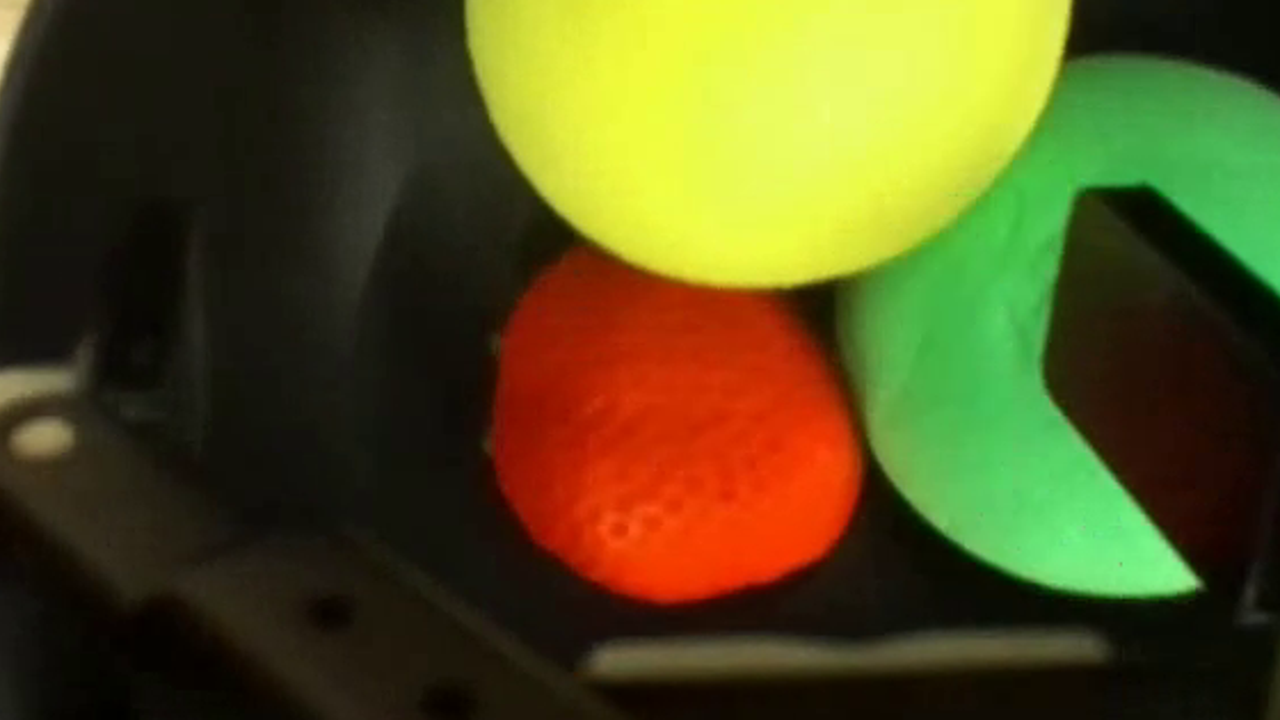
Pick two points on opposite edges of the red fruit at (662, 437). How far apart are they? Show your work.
Physical size: about 4.4 cm
Endpoints: (495, 394), (862, 488)
Size in the image = sqrt((862 - 495)^2 + (488 - 394)^2) = 379 px
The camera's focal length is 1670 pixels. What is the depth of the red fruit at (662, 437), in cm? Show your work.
Distance = focal length * physical size / size in the image = 1670 * 4.4 / 379 = 19.4 cm
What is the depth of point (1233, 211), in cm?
16.9
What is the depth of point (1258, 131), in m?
0.172
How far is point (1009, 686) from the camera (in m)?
0.096
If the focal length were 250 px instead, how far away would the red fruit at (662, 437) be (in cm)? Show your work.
Distance = focal length * physical size / size in the image = 250 * 4.4 / 379 = 2.9 cm
